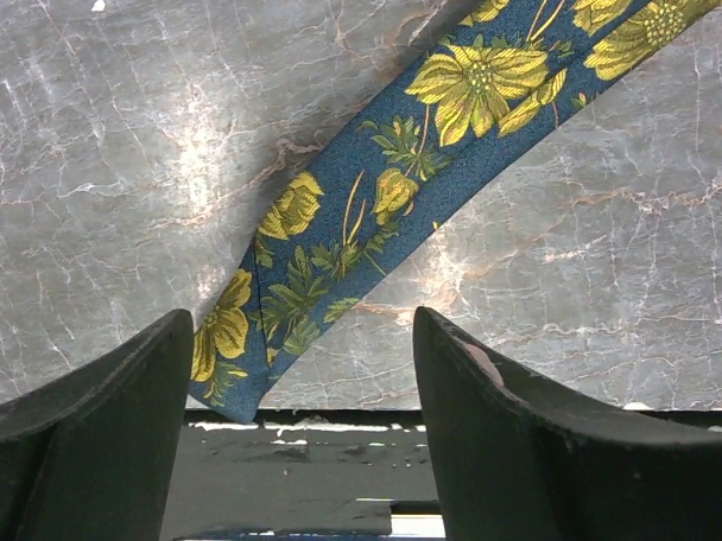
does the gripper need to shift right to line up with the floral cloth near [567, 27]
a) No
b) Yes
b
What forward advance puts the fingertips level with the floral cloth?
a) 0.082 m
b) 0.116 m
a
